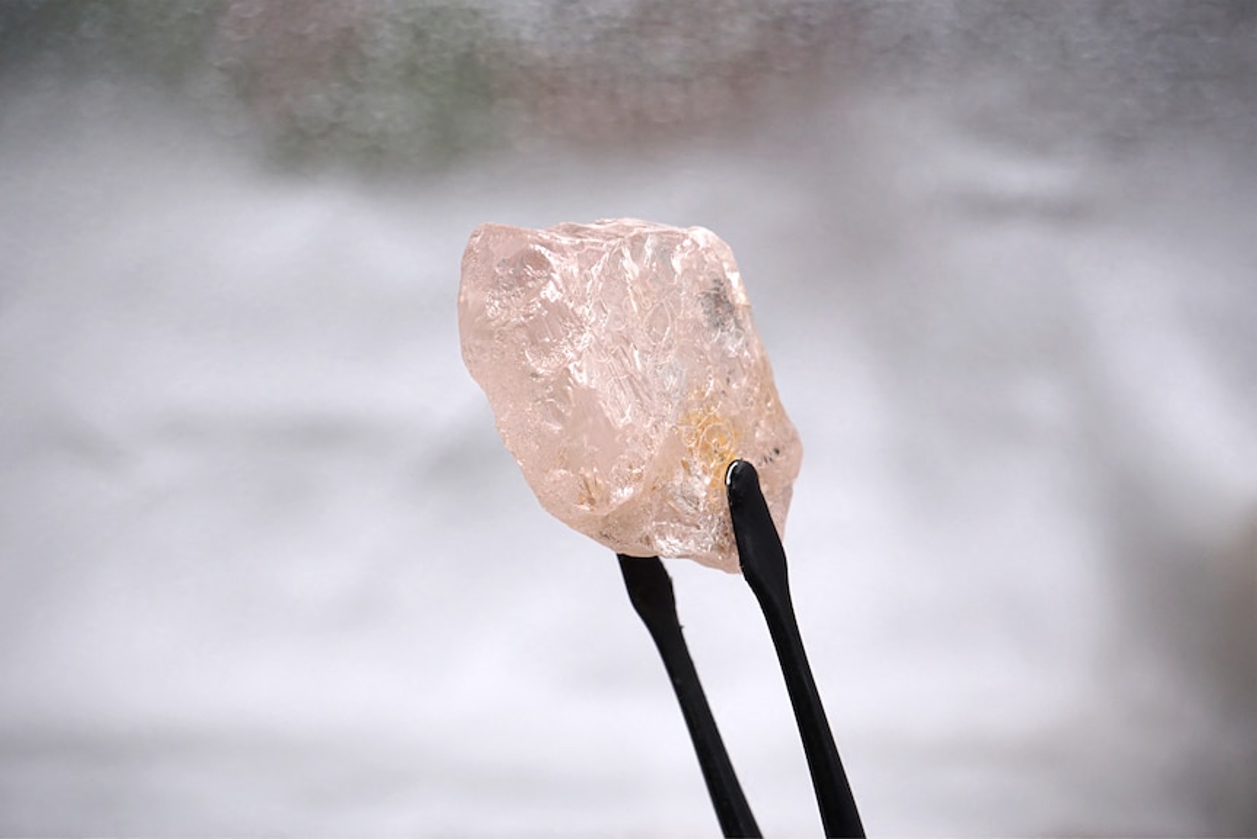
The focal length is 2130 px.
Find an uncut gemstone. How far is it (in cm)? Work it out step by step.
Pixel: (627, 380)
Endpoints: (505, 225), (735, 569)
Size in the image = √((735 - 505)² + (569 - 225)²) = 414 px
Actual size ≈ 3.1 cm
Depth = focal length × actual size / size in the image = 2130 × 3.1 / 414 = 15.9 cm
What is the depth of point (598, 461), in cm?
15.6
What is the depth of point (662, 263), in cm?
16.1
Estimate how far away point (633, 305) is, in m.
0.160
